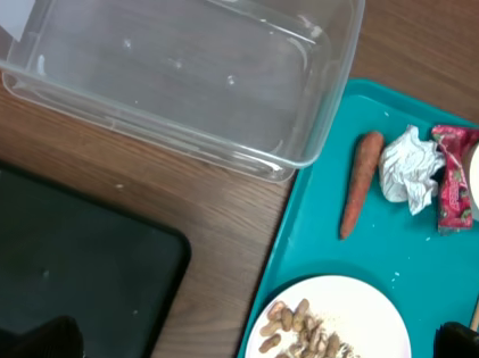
side offset from the fingertips to the orange carrot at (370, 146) (centimetres; count left as positive): -12.3
end effector tip to the red wrapper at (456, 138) distance (centimetres): 41.3
TCP approach distance the orange carrot (centimetres): 32.7
